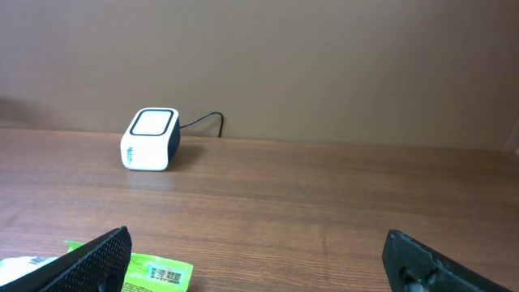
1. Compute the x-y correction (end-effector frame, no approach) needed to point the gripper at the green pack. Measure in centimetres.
left 10.2 and down 16.0
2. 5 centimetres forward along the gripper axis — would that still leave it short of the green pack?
Yes.
